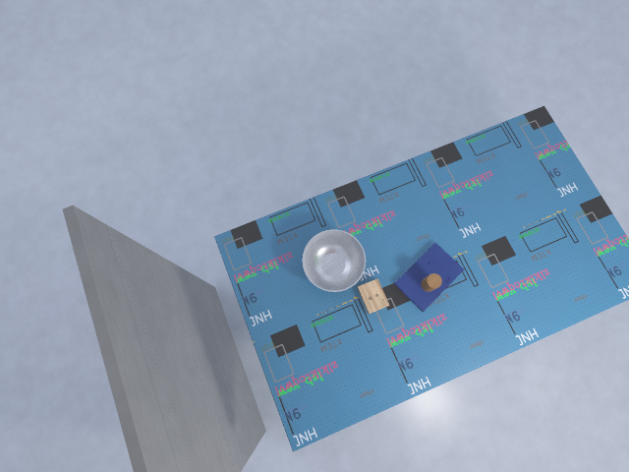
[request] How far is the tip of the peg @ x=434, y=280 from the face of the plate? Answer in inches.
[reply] 2.5
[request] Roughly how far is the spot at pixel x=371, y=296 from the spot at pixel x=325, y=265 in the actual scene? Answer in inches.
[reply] 5.9
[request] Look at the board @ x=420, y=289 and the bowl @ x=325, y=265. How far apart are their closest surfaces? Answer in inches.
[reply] 4.0
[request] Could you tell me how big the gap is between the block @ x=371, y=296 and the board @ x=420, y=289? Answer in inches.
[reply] 1.5
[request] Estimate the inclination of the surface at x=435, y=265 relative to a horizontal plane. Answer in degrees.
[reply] 0
